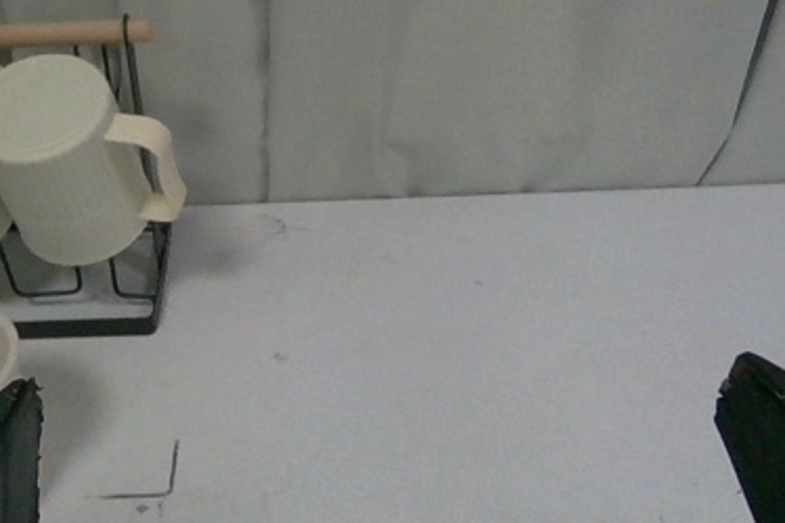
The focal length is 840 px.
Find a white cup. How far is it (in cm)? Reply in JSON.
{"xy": [53, 137], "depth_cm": 41.3}
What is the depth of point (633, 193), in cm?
64.1
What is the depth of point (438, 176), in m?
0.628
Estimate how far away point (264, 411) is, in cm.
45.2
